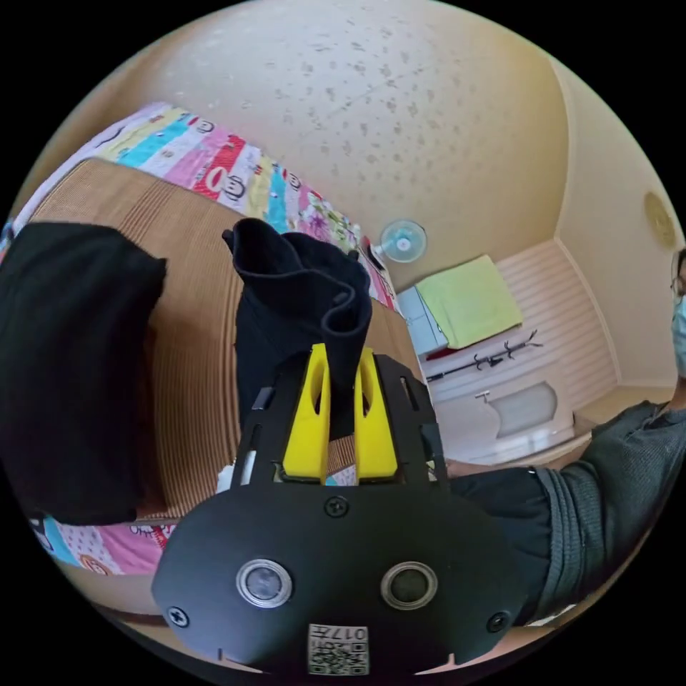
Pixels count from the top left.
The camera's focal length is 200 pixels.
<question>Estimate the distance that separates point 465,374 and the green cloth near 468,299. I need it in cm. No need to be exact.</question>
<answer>92</answer>
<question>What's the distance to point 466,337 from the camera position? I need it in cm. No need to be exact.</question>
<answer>208</answer>
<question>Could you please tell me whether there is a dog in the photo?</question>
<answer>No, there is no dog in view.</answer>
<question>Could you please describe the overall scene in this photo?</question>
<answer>A gripper with yellow fingers is at a piece of dark fabric on a brown striped surface, with another dark folded fabric item lying nearby. Colourful patterned fabric shows around the edges of the brown surface. In the background there are patterned walls, a small fan, and part of a person wearing a face mask.</answer>
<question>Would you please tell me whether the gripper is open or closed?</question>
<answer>Partly open, around dark fabric.</answer>
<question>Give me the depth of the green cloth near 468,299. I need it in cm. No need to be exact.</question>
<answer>210</answer>
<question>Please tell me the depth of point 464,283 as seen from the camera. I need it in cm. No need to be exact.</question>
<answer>214</answer>
